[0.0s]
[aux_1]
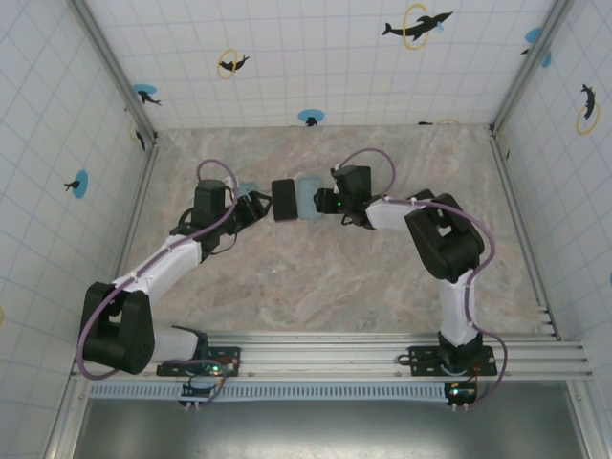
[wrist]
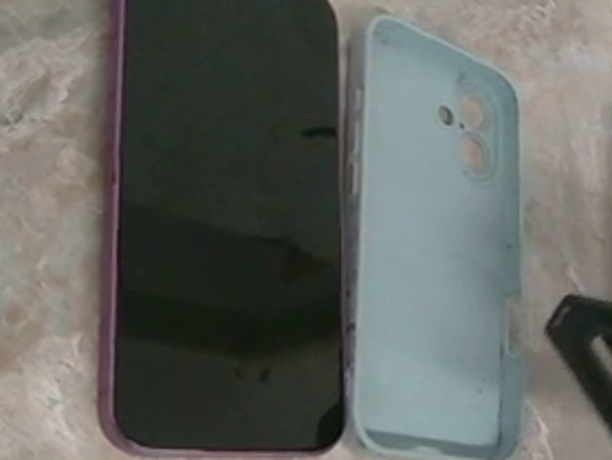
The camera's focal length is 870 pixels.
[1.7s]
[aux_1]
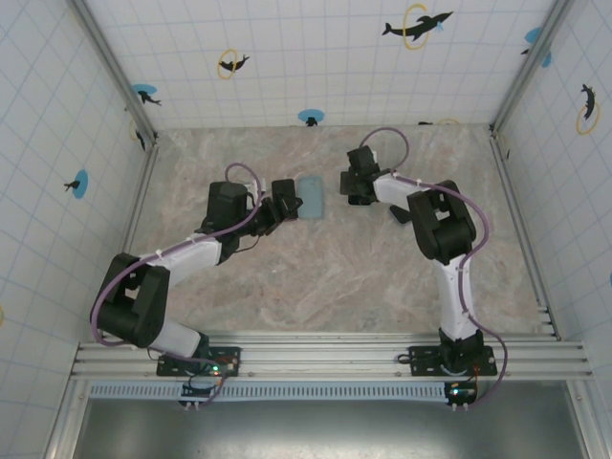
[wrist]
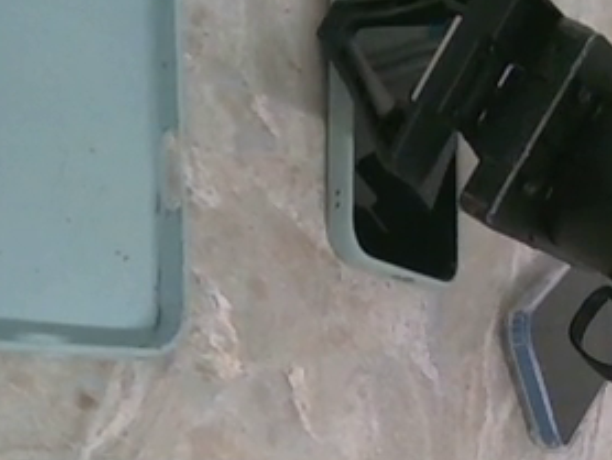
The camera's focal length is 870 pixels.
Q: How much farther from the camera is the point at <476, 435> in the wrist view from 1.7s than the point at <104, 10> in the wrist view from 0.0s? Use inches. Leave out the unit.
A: 4.1
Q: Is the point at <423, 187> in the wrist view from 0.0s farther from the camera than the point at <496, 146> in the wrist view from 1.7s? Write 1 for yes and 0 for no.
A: 1
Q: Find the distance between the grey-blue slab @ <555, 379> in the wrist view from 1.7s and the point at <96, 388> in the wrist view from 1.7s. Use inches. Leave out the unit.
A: 9.5
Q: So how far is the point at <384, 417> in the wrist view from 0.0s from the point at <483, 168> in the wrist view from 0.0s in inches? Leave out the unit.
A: 4.3
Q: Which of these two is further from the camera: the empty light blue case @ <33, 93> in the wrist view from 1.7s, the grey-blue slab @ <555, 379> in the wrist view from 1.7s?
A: grey-blue slab
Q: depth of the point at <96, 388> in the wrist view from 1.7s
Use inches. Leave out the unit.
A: 8.7
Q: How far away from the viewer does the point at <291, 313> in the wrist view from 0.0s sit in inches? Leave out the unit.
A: 9.8
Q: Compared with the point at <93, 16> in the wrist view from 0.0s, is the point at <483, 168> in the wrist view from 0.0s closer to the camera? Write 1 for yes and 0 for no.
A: 0
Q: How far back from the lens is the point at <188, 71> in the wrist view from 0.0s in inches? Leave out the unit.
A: 9.9
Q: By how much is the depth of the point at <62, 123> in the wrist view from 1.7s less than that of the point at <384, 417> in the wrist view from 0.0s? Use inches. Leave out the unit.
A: 1.4
